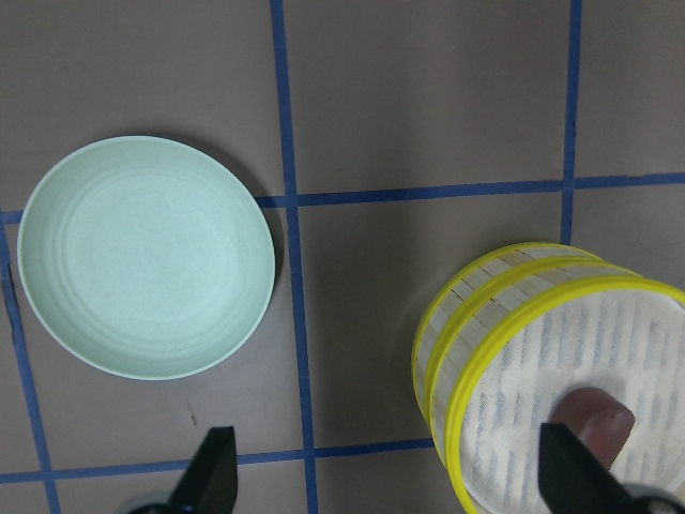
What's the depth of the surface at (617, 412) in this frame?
Approximately 13.7 in.
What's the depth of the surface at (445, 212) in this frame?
Approximately 17.0 in.
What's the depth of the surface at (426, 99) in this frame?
Approximately 16.2 in.
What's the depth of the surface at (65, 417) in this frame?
Approximately 17.5 in.
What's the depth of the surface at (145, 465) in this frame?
Approximately 18.1 in.
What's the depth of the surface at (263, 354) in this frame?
Approximately 17.6 in.
